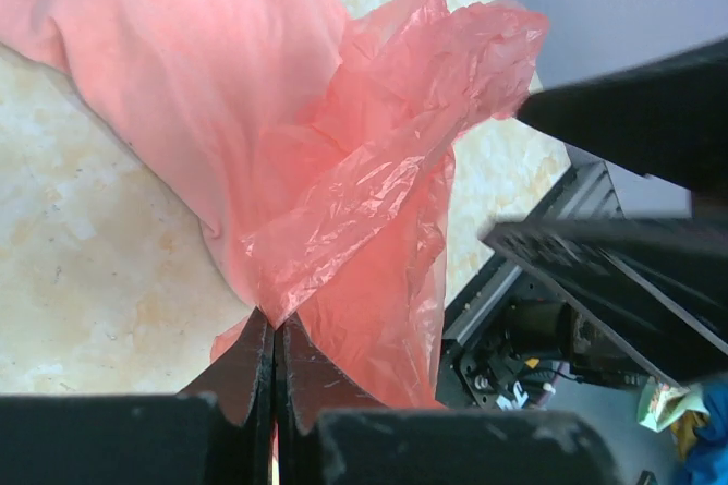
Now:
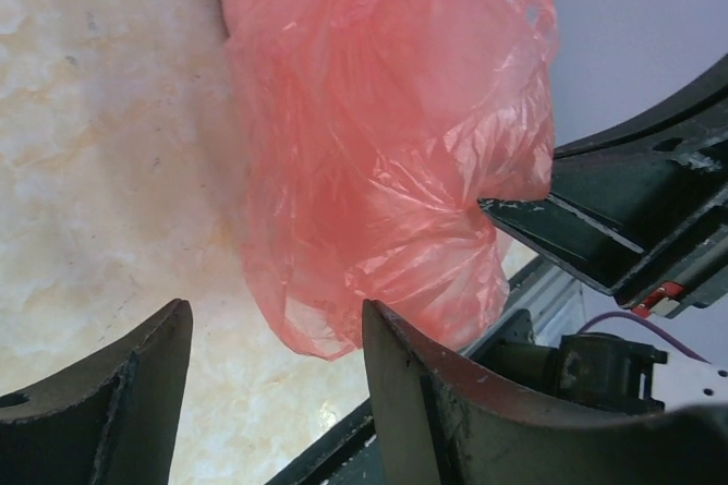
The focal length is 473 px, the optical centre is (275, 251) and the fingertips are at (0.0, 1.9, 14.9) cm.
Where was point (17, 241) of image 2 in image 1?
out of view
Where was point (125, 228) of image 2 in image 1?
[44, 343]
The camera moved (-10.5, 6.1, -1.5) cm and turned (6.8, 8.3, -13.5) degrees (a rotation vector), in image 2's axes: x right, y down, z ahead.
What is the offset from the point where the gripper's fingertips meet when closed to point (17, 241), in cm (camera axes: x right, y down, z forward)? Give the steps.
Same point in image 1: out of view, so can't triangulate
Depth ≈ 23.0 cm
Right of the camera ≈ -12.7 cm
Down from the camera ≈ -0.5 cm
From the fingertips = (right, down, depth) - fingertips = (-12.7, -0.5, 23.0) - (0.0, 1.9, 14.9) = (-12.7, -2.4, 8.1) cm
Would the fingertips close on that exact spot? no
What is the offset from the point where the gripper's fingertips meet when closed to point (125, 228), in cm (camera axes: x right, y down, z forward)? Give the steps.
Same point in image 1: (44, 343)
Lens distortion: small
With the camera's turn undone = (44, 343) rotated by (-6.8, -8.3, 13.5) degrees = (-80, 341)
Parallax in x = -80 - 125 = -205 px
Pixels from centre = -80 - 275 = -355 px
Depth = (focal length × move right - pixels from centre × move ahead) / parallax = (473 × (-10.5) - (-355) × (-1.5)) / (-205) = (-4966.5 - 532.5) / (-205) = -5499 / (-205) = 26.8 cm
Right of the camera = (x - centre x) × depth / focal length = (125 - 275) × 26.8 / 473 = -8.5 cm
Down from the camera = (y - centre y) × depth / focal length = (228 - 251) × 26.8 / 473 = -1.3 cm
From the fingertips = (right, down, depth) - fingertips = (-8.5, -1.3, 26.8) - (0.0, 1.9, 14.9) = (-8.5, -3.2, 11.9) cm
Would the fingertips close on that exact spot? no
